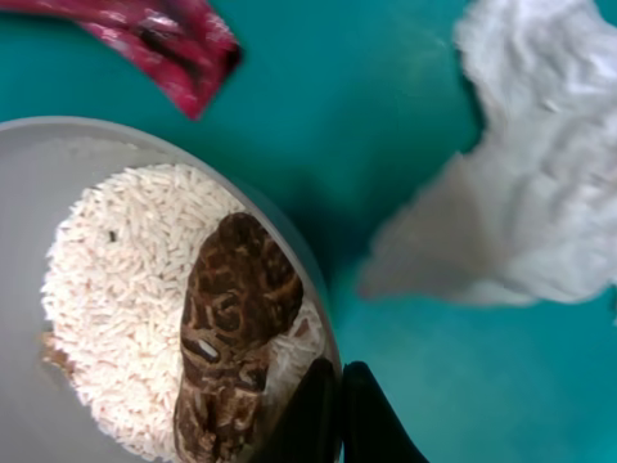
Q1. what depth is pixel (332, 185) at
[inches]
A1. 5 inches

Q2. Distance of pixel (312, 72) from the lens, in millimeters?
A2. 123 millimeters

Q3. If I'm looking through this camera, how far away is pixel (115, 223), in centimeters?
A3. 13 centimeters

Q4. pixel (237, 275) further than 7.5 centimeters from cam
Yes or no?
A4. yes

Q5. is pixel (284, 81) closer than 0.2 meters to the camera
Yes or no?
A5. yes

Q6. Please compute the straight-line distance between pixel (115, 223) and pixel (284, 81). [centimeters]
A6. 6 centimeters

